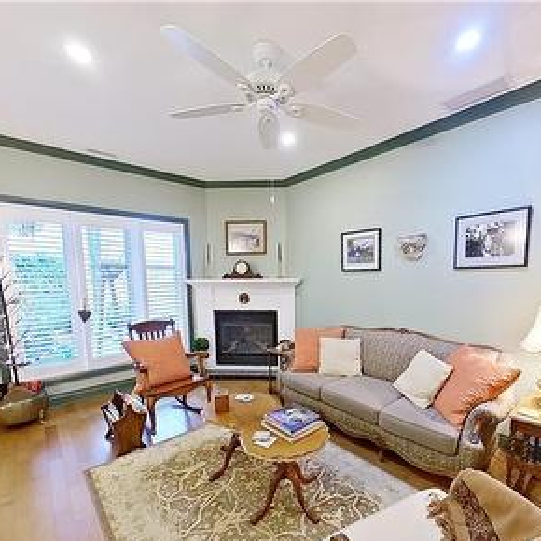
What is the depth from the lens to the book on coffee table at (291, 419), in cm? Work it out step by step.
Edges: (264, 422), (319, 416)
Actual span parallel to the image plane: about 37.0 cm
Span in the image = sqrt((319 - 264)^2 + (422 - 416)^2) = 55 px
Focal length: about 330 px
Depth = focal length * actual span / span in the image = 330 * 37.0 / 55 = 222.0 cm
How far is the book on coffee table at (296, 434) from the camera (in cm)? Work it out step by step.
Edges: (261, 425), (326, 425)
Actual span parallel to the image plane: about 41.3 cm
Span in the image = 326 - 261 = 65 px
Depth = focal length * actual span / span in the image = 330 * 41.3 / 65 = 209.7 cm
